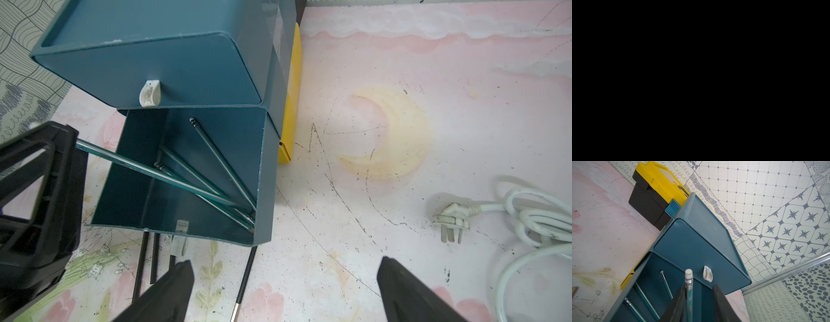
**Is the green pencil at pixel column 689, row 295 more in the foreground than point column 622, row 196?**
Yes

**Quick one: point column 762, row 176 or point column 645, row 177, which is farther out from the camera?**
Point column 762, row 176

**Camera-to-point column 597, row 183 range?**
~32.0 cm

**Distance of point column 638, row 282 from the lens?**
~16.8 cm

**What's the camera's distance to point column 784, row 307?**
~52.5 cm

**Need depth of point column 677, row 181 from the camera.**
~41.9 cm

**What's the 3D distance point column 622, row 196 to the green pencil at pixel column 689, row 295?**
~46.7 cm

